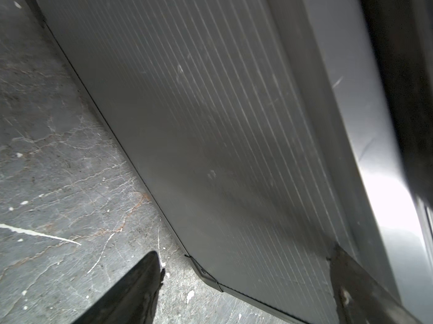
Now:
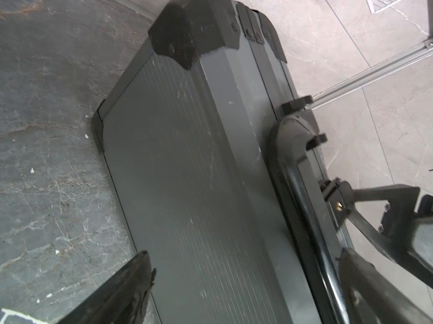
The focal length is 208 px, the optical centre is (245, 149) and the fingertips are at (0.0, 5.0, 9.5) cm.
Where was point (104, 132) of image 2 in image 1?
out of view
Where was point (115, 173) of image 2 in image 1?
[75, 61]
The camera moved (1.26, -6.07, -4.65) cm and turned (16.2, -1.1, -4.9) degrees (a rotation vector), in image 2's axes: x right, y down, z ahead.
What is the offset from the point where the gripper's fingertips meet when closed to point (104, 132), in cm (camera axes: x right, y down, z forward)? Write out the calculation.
Match in image 1: out of view, so can't triangulate
Estimated depth ~ 23.2 cm
Right of the camera = (x - centre x) * depth / focal length = (104 - 245) * 23.2 / 208 = -15.7 cm
Down from the camera = (y - centre y) * depth / focal length = (132 - 149) * 23.2 / 208 = -1.9 cm
From the fingertips = (right, down, depth) - fingertips = (-15.7, -1.9, 23.2) - (0.0, 5.0, 9.5) = (-15.7, -6.9, 13.7) cm
Between the fingers? no
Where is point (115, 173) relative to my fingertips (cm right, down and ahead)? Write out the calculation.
Match in image 1: (75, 61)
Lens distortion: small
Without the rotation = (75, 61) rotated by (-16.2, 1.1, 4.9) degrees = (100, 113)
Disparity in y = 113 - 173 = -60 px
Pixels from centre = 113 - 149 = -36 px
Depth = (focal length * move down - pixels from centre * move ahead) / disparity = (208 * (-6.07) - (-36) * (-4.65)) / (-60) = (-1262.56 - 167.4) / (-60) = -1429.96 / (-60) = 23.8 cm
Right of the camera = (x - centre x) * depth / focal length = (115 - 245) * 23.8 / 208 = -14.9 cm
Down from the camera = (y - centre y) * depth / focal length = (173 - 149) * 23.8 / 208 = 2.7 cm
From the fingertips = (right, down, depth) - fingertips = (-14.9, 2.7, 23.8) - (0.0, 5.0, 9.5) = (-14.9, -2.3, 14.3) cm
Between the fingers? no
